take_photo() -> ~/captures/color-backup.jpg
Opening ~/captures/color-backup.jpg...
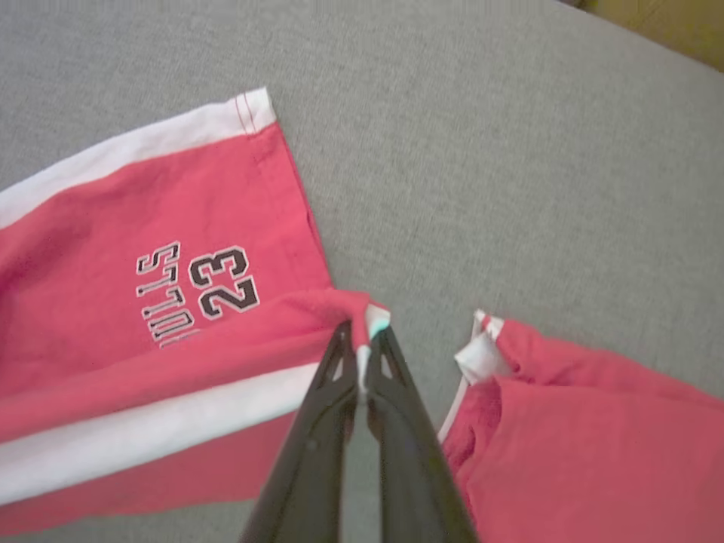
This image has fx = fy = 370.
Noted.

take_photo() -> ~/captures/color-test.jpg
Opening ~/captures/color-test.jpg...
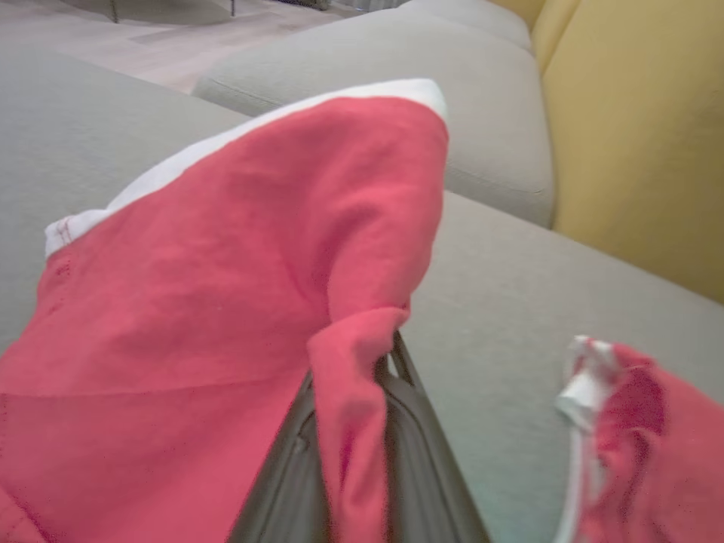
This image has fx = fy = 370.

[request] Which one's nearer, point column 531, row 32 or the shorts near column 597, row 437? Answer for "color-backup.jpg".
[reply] shorts near column 597, row 437
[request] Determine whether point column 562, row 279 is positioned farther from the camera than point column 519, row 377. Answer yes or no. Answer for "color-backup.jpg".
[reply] yes
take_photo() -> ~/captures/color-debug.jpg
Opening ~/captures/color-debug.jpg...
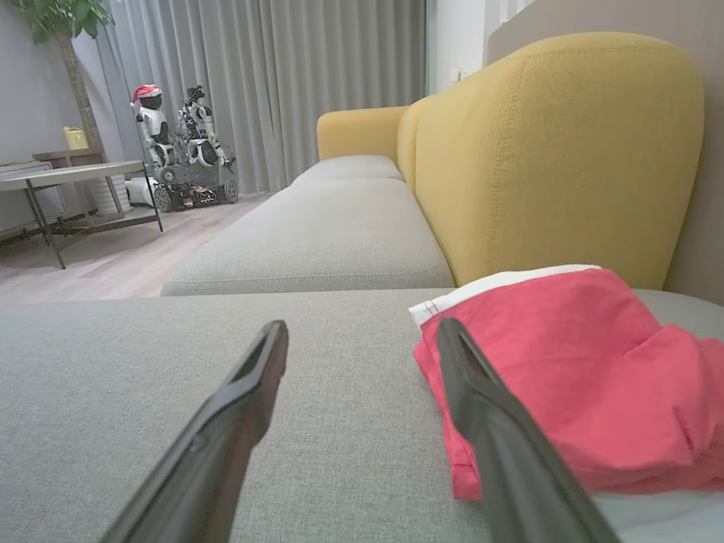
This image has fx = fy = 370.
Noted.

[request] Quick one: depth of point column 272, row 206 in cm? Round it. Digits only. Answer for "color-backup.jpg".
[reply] 21
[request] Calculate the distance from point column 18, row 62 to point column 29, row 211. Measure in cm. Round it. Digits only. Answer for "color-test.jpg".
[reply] 28
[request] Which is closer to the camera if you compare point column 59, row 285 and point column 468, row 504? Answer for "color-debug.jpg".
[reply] point column 468, row 504
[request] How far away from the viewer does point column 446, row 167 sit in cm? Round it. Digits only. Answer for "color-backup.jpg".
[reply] 22
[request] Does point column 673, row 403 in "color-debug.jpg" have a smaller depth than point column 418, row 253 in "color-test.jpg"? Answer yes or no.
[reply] no
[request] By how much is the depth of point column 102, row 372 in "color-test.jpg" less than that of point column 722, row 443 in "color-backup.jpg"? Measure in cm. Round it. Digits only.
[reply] 8
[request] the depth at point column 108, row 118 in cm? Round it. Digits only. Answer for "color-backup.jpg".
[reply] 21
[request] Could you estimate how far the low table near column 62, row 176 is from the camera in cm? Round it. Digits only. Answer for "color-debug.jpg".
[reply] 181
